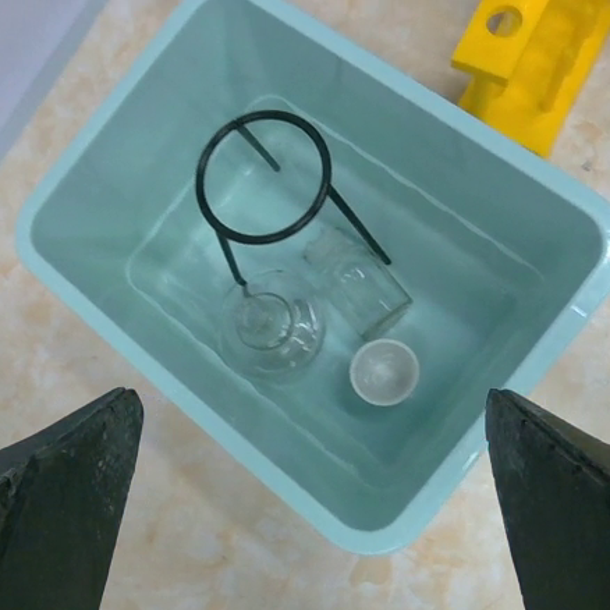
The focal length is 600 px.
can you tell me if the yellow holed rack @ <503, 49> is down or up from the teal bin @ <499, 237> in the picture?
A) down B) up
B

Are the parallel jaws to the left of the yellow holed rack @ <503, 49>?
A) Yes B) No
A

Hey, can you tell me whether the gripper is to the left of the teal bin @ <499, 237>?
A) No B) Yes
B

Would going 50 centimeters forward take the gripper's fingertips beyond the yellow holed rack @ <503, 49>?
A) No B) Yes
B

